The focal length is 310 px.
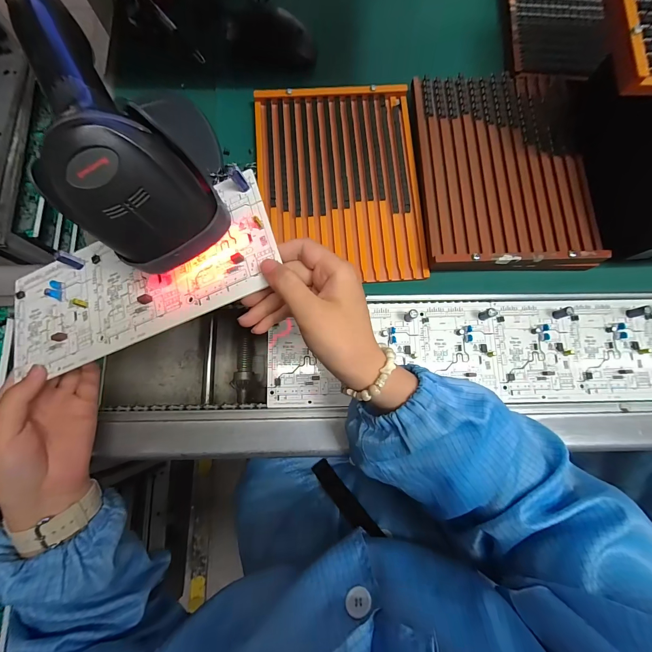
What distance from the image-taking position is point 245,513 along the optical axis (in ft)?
1.533

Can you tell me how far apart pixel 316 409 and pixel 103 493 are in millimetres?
226

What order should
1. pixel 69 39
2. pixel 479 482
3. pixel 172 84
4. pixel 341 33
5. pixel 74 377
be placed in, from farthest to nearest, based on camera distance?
1. pixel 341 33
2. pixel 172 84
3. pixel 74 377
4. pixel 479 482
5. pixel 69 39

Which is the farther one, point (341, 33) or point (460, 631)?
point (341, 33)

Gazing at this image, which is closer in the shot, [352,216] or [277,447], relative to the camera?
[277,447]

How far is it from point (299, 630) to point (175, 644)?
9.7 cm

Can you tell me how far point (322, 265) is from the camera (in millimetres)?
230

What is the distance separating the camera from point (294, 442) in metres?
0.318

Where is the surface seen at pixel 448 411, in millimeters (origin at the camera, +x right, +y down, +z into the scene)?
(88, 61, 222)

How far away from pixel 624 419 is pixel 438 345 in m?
0.206

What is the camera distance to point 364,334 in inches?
9.03

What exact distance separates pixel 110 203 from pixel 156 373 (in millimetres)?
335

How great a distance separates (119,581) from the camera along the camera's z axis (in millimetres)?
273

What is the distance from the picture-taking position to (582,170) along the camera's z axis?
349mm

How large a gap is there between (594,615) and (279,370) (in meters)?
0.288

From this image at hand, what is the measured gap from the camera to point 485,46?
0.410m

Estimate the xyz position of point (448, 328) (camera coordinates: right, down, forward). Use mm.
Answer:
(140, 3, 353)

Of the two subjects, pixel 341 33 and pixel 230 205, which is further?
pixel 341 33

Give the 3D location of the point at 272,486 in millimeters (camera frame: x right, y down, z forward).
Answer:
(-80, 240, 465)

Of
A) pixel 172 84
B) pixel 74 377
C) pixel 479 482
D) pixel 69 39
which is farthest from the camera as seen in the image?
pixel 172 84

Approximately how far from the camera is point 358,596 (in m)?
0.241

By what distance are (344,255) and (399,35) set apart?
13.55 inches

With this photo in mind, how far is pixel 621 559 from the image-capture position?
21.8 centimetres
